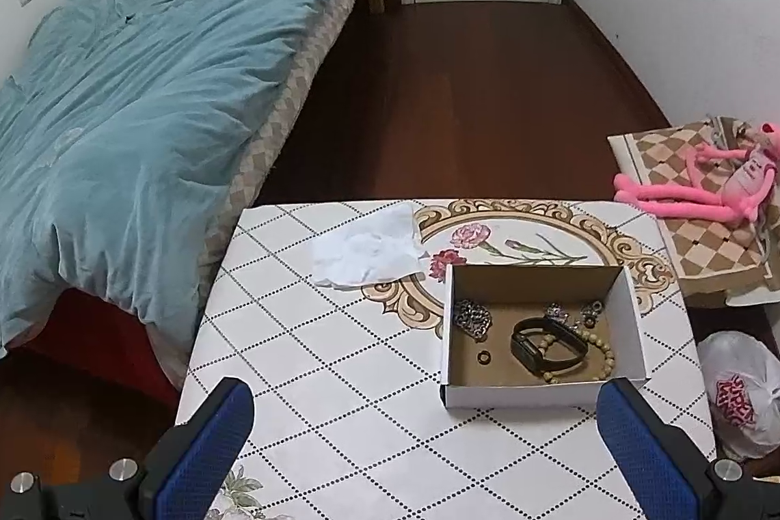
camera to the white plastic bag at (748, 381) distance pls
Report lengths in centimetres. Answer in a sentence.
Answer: The distance from the camera to the white plastic bag at (748, 381) is 60.8 cm.
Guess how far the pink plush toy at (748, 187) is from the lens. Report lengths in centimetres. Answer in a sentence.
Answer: In this image, the depth of the pink plush toy at (748, 187) is roughly 69.6 cm.
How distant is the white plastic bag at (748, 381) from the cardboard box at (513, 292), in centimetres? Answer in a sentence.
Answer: In the real scene, the cardboard box at (513, 292) and the white plastic bag at (748, 381) are separated by 60.4 cm, point to point.
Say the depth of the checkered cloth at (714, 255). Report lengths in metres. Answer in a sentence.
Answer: The depth of the checkered cloth at (714, 255) is 0.726 m.
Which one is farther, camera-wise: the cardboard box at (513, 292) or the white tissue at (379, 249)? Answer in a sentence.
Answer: Of the cardboard box at (513, 292) and the white tissue at (379, 249), the one sitting further away is the white tissue.
